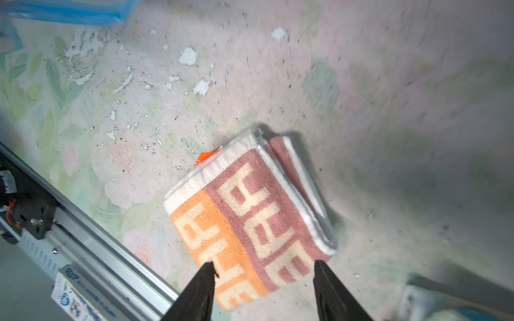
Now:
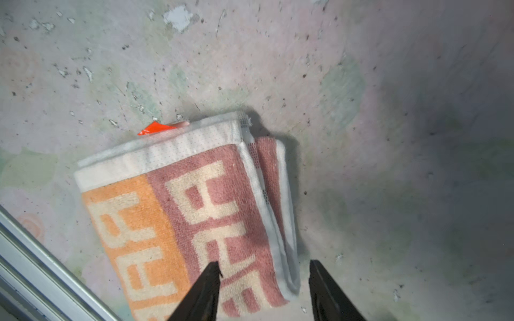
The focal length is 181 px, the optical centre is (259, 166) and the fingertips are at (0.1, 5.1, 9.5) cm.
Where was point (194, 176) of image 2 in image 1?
[234, 179]
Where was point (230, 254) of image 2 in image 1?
[273, 230]
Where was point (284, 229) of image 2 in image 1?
[311, 202]
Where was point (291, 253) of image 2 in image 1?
[323, 219]
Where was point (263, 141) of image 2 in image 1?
[273, 140]
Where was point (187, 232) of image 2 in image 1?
[239, 223]
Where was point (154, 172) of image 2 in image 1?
[208, 185]
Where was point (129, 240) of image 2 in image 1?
[203, 239]
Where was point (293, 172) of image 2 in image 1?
[304, 156]
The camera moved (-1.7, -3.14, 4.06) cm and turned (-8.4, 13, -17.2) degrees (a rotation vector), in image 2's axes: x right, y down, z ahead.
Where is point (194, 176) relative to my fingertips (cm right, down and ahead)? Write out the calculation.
In image 1: (234, 179)
Lens distortion: small
With the camera's turn undone = (234, 179) rotated by (8.4, -13, 17.2) degrees = (192, 138)
Parallax in y = 138 - 176 = -38 px
Pixels from centre = 138 - 166 = -28 px
Depth = (focal length * move down - pixels from centre * move ahead) / parallax = (181 * (-3.14) - (-28) * 4.06) / (-38) = (-568.34 - (-113.68)) / (-38) = -454.66 / (-38) = 12.0 cm
Right of the camera = (x - centre x) * depth / focal length = (194 - 259) * 12.0 / 181 = -4.3 cm
Down from the camera = (y - centre y) * depth / focal length = (176 - 166) * 12.0 / 181 = 0.7 cm
Offset = (right, down, depth) - fingertips = (-4.3, 0.7, 12.0) - (0.1, 5.1, 9.5) = (-4.4, -4.4, 2.5) cm
Between the fingers? no
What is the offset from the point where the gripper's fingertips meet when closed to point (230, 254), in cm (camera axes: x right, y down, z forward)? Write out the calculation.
In image 1: (273, 230)
Lens distortion: small
With the camera's turn undone = (273, 230) rotated by (8.4, -13, 17.2) degrees = (217, 198)
Parallax in y = 198 - 254 = -56 px
Pixels from centre = 198 - 166 = 32 px
Depth = (focal length * move down - pixels from centre * move ahead) / parallax = (181 * (-3.14) - 32 * 4.06) / (-56) = (-568.34 - 129.92) / (-56) = -698.26 / (-56) = 12.5 cm
Right of the camera ~ -2.0 cm
Down from the camera ~ 5.7 cm
Offset = (right, down, depth) - fingertips = (-2.0, 5.7, 12.5) - (0.1, 5.1, 9.5) = (-2.1, 0.6, 3.0) cm
Between the fingers? no
